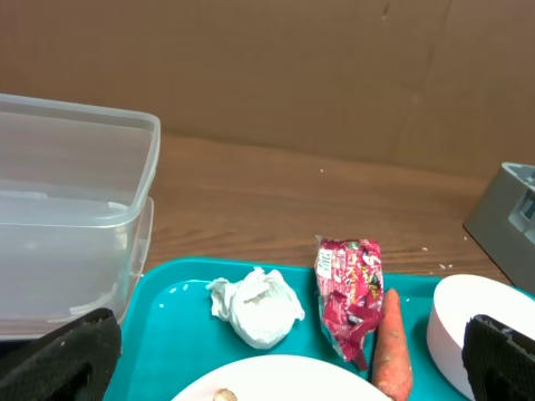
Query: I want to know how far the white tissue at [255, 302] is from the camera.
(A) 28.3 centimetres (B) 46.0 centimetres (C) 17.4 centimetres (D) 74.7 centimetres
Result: (A) 28.3 centimetres
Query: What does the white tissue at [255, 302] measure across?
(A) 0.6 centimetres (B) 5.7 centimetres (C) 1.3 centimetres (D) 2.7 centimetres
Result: (B) 5.7 centimetres
